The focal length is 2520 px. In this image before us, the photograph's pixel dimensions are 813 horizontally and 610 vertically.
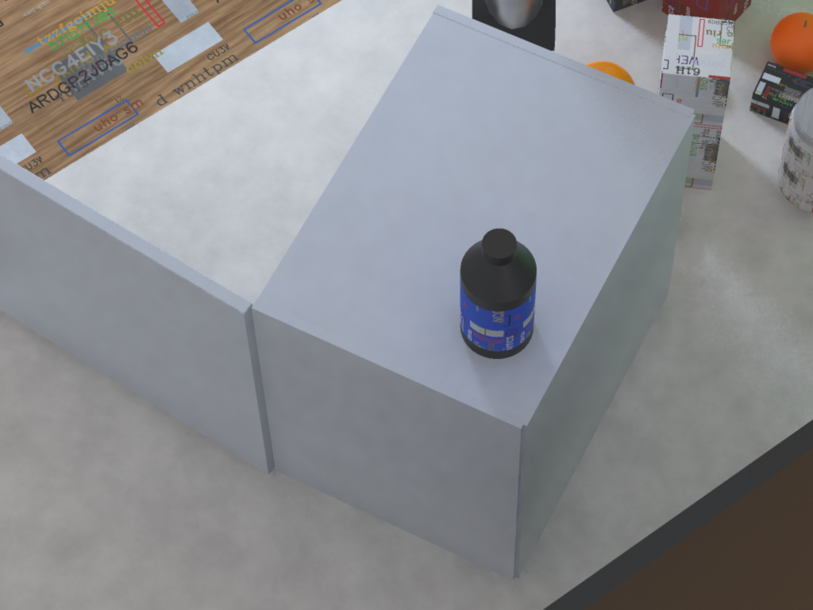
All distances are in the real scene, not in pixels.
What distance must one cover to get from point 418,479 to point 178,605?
0.291 meters

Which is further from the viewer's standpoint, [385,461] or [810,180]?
[810,180]

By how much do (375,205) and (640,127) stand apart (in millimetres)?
264

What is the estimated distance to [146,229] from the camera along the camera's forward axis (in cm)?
274.0

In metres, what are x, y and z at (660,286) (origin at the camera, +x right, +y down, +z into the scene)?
(0.264, -0.019, 2.615)

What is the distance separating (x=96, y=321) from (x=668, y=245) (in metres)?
0.583

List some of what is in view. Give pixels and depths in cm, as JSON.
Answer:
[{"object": "bottle", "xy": [498, 295], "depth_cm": 216.8}]

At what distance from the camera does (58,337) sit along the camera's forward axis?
2.647 meters

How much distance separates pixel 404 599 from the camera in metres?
2.528

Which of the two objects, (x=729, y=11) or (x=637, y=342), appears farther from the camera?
(x=729, y=11)

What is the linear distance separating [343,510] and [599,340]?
0.352m

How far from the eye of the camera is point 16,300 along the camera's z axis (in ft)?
8.647

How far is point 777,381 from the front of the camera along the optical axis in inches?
103.85

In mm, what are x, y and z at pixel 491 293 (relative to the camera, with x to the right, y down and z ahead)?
(74, -10, 2167)

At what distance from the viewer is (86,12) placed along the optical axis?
3.678 metres

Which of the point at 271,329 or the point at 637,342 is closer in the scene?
the point at 271,329

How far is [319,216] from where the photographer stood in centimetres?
233.7

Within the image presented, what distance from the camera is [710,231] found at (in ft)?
8.946
